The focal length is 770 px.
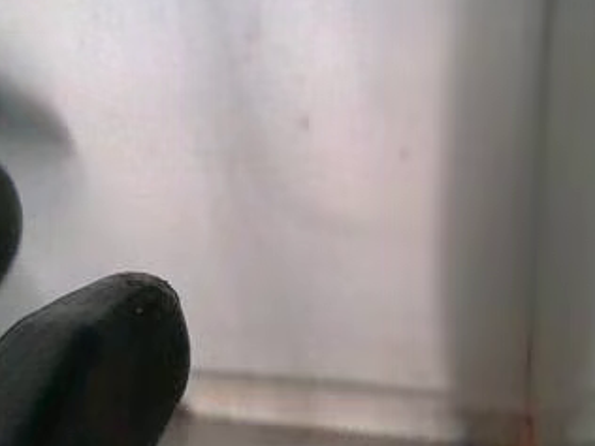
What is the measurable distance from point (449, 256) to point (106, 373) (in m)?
0.70

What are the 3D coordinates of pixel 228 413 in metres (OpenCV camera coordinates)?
(-0.089, 0.251, 1.004)

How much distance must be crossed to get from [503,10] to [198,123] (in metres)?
0.30

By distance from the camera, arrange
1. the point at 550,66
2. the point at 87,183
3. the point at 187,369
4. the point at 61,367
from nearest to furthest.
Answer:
the point at 61,367 → the point at 187,369 → the point at 550,66 → the point at 87,183

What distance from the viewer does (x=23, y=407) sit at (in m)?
0.07

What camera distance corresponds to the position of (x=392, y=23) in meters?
0.62

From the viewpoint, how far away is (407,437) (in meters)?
0.94

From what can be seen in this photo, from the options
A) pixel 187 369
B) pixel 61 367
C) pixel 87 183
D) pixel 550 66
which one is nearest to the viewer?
pixel 61 367

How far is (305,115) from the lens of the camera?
0.70m

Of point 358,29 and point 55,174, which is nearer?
point 358,29

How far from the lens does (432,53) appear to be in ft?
2.07

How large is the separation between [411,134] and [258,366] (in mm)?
392

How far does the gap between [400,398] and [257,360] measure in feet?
0.59

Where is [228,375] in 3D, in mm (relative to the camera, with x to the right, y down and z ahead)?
(-85, 194, 971)

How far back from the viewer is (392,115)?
26.71 inches

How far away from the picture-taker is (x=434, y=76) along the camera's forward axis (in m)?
0.64

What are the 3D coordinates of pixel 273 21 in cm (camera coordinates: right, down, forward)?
(-1.8, -16.6, 65.3)

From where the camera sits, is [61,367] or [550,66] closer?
[61,367]

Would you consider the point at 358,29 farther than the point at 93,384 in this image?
Yes

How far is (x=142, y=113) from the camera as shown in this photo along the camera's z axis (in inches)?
29.47

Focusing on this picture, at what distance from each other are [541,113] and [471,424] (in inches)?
16.88

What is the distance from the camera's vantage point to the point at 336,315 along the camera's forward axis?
0.85 meters

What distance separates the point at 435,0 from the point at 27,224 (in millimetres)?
529
